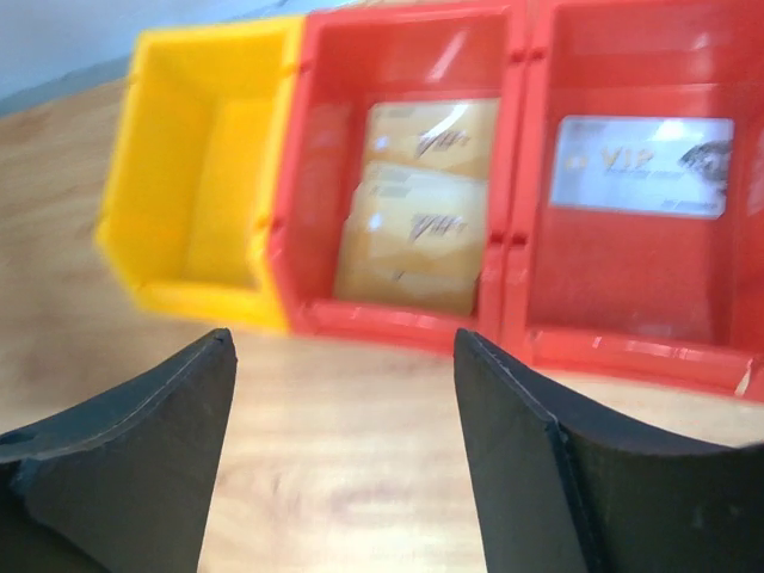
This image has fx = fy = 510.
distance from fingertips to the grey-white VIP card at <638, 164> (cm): 24
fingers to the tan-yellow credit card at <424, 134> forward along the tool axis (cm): 21
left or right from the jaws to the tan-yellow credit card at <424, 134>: right
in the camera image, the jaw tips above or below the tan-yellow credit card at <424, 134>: below
